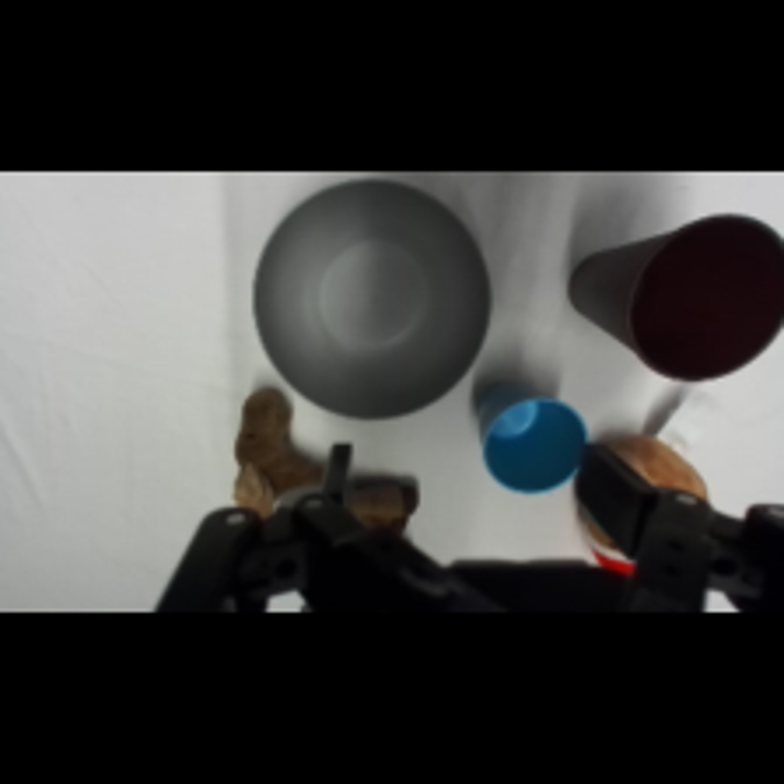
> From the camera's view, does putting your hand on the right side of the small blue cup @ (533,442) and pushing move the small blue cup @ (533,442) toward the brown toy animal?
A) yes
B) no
A
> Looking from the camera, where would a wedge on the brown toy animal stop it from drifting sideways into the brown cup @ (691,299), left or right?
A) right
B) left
A
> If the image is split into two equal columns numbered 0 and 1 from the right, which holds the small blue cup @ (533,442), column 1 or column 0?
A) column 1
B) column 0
B
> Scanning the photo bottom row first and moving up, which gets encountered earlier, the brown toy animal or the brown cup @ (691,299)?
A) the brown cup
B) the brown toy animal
B
